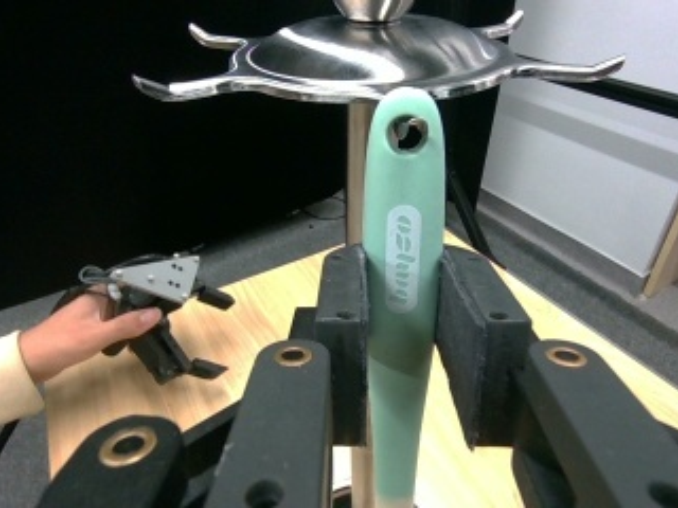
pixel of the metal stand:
x=369, y=53
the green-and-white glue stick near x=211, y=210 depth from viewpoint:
Green-and-white glue stick not found.
